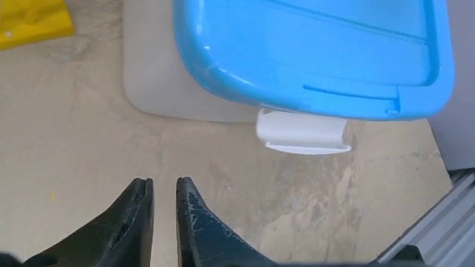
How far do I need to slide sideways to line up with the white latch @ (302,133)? 3.5 in to the right
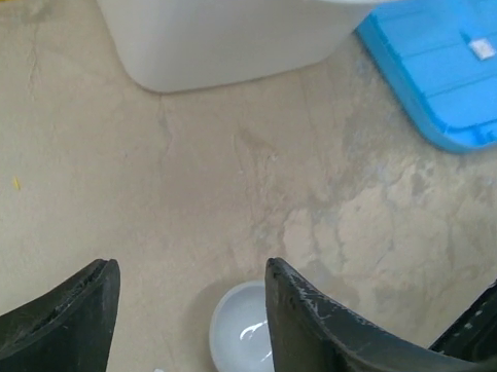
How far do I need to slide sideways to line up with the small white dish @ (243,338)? 1.0 in to the right
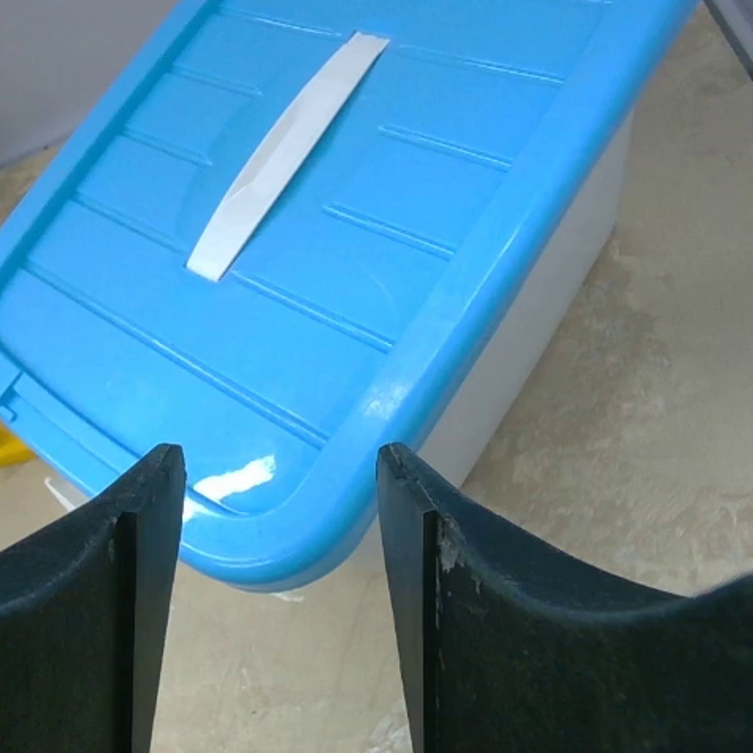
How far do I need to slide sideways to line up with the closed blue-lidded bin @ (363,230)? 1.2 in to the right
